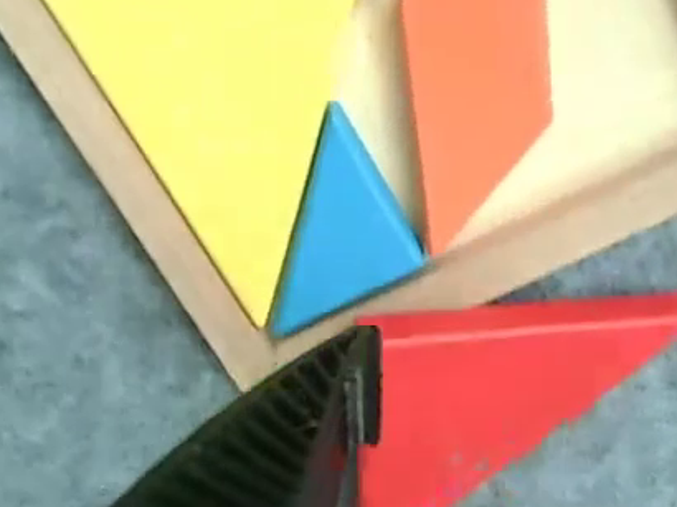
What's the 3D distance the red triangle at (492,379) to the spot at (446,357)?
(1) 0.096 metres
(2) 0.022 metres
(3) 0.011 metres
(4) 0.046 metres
3
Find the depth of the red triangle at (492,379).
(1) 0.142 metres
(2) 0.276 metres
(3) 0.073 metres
1
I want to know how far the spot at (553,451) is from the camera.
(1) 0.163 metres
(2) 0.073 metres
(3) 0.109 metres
1
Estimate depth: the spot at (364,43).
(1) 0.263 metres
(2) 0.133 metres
2
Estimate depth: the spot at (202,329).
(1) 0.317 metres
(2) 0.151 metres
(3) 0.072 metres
2
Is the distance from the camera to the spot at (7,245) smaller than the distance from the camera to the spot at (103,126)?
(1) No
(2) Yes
1
